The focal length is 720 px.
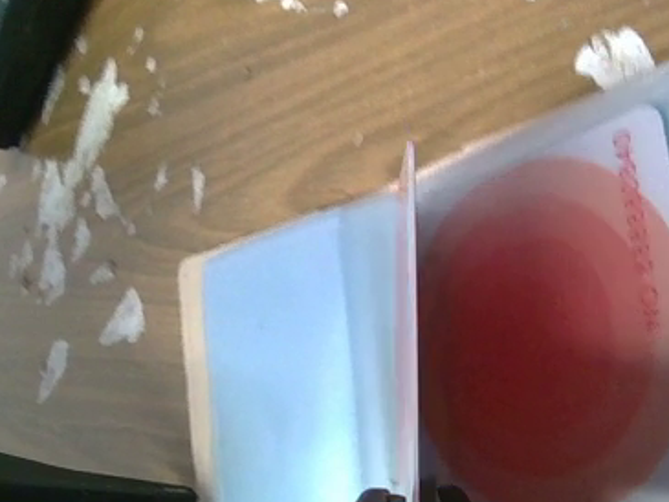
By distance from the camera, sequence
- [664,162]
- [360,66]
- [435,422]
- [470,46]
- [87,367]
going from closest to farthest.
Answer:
[664,162] → [435,422] → [470,46] → [360,66] → [87,367]

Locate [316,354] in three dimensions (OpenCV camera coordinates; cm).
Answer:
(-0.4, 2.1, 14.8)

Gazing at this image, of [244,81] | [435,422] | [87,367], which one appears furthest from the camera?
[87,367]

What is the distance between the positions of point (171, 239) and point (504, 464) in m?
0.147

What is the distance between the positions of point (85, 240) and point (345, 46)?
15.3 cm

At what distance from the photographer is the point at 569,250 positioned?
0.101m

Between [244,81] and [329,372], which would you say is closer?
[329,372]

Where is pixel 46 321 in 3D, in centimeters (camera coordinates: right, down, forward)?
(-11.6, 2.9, 30.3)

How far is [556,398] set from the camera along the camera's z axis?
0.100 m

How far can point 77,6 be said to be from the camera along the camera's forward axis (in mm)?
302

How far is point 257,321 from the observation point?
0.164m

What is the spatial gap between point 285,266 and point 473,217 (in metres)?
0.053

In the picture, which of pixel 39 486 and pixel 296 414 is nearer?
pixel 296 414

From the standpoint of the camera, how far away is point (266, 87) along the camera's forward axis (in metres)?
0.193

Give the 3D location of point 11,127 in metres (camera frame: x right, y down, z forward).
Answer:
(-0.143, -0.055, 0.336)

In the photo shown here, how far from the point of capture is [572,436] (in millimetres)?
97

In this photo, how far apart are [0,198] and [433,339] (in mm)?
309

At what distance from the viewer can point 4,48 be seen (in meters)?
0.283

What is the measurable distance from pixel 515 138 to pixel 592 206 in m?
0.026

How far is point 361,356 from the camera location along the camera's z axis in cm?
13.8

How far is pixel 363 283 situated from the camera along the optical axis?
0.454 ft

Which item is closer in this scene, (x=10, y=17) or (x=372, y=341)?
(x=372, y=341)

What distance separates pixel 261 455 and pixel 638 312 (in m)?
0.099
